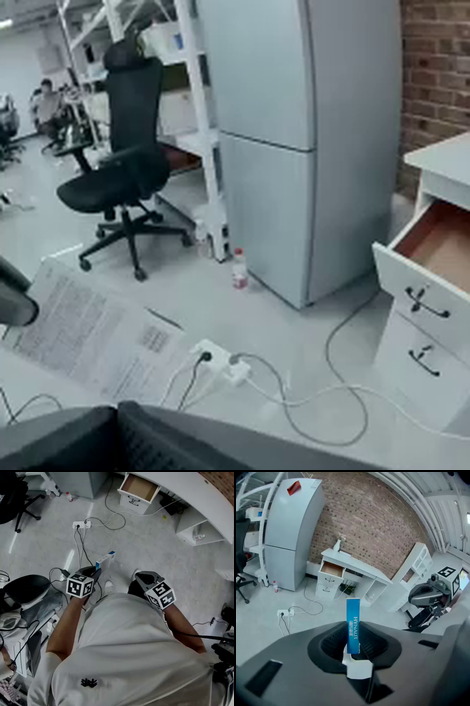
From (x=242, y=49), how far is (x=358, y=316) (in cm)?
125.0

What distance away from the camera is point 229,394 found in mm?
1206

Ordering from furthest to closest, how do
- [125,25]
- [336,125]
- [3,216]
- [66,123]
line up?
[66,123], [3,216], [125,25], [336,125]

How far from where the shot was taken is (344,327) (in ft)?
4.941

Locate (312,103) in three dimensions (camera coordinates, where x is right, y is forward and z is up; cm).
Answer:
(28.2, 114.2, 44.5)

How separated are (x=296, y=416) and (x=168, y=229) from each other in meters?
1.373

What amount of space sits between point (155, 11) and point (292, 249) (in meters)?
2.000

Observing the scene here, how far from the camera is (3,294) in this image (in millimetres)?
191

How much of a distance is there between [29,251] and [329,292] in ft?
6.616

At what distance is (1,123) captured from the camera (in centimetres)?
403.9

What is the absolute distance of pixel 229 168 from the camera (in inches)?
64.28

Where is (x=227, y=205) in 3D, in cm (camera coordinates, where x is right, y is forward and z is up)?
(-3.7, 177.9, 15.6)

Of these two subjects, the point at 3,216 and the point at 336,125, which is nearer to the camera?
the point at 336,125

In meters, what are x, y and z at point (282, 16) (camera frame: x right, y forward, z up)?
(0.197, 1.019, 0.711)

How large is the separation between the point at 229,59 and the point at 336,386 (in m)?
1.349

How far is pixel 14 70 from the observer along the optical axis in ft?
13.612

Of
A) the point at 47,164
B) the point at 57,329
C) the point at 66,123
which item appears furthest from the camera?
the point at 66,123

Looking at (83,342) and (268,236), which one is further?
(268,236)

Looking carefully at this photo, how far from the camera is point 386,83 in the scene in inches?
52.25

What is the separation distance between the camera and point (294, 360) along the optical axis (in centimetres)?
135.7

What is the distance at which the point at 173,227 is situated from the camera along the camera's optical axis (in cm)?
212.7

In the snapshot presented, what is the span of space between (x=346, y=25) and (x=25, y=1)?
548.3 centimetres

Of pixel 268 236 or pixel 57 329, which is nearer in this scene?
pixel 57 329
